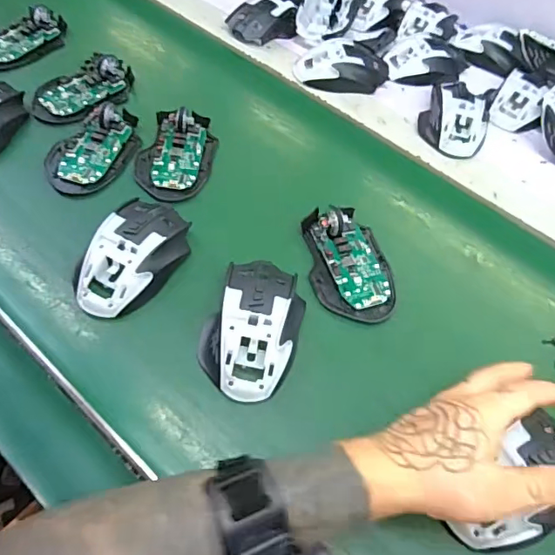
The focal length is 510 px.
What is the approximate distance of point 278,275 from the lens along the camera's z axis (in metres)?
0.433

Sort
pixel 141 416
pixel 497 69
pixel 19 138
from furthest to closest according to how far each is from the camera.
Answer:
pixel 497 69 > pixel 19 138 > pixel 141 416

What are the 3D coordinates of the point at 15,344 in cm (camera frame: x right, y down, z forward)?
(-20.2, 5.1, 39.2)

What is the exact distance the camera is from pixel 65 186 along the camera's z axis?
1.542ft

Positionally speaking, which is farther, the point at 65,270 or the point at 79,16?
the point at 79,16

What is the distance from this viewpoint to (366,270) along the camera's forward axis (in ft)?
1.515

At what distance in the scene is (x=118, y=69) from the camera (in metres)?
0.550

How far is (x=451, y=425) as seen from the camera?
0.321m

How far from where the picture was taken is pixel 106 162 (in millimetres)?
492

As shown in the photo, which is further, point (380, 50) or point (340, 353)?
point (380, 50)

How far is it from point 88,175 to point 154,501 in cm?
31.9

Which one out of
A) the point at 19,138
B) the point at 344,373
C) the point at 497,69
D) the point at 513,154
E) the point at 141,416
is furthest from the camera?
the point at 497,69

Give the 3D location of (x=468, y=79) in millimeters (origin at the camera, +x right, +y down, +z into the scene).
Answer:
(248, -258, 643)

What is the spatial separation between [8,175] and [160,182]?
0.148m

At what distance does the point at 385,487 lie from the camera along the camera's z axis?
298 mm

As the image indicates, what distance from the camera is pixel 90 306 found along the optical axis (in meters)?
0.407

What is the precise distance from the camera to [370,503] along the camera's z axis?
29.6cm

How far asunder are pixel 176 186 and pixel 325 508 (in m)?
0.315

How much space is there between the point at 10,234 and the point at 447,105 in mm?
469

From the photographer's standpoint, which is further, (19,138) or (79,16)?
(79,16)

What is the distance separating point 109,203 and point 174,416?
206 mm

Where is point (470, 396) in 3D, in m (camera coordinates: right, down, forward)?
(0.124, 0.076, 0.345)

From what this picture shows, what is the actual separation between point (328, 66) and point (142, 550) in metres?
0.517
